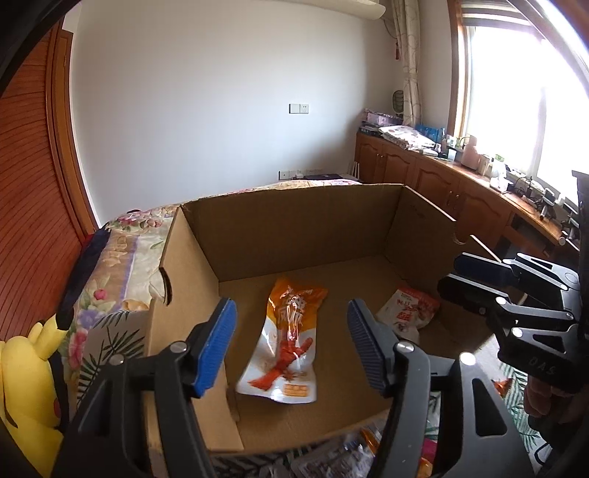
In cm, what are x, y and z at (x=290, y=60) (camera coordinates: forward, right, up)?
(135.4, -1.9, 146.2)

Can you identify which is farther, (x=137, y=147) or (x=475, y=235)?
(x=137, y=147)

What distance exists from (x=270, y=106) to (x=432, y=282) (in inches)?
69.75

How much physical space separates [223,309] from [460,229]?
58.01 inches

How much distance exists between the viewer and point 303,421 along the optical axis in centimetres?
15.8

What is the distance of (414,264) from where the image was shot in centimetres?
29.2

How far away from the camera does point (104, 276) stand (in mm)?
536

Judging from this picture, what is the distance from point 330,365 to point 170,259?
184 millimetres

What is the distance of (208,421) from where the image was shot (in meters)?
0.108

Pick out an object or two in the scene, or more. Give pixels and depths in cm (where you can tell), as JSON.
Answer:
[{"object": "open brown cardboard box", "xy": [306, 224], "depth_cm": 28.8}, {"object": "yellow plush toy", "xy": [30, 371]}]

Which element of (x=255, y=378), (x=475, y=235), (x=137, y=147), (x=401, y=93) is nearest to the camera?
(x=255, y=378)

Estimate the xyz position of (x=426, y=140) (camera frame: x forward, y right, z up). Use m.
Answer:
(1.370, 1.018, 0.793)

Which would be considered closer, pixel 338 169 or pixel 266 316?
pixel 266 316

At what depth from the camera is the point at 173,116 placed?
4.389 feet

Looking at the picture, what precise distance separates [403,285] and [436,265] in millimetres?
66

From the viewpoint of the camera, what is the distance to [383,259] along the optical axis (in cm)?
35.0

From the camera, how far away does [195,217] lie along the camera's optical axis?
24.1 cm

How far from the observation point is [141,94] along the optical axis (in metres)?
1.119
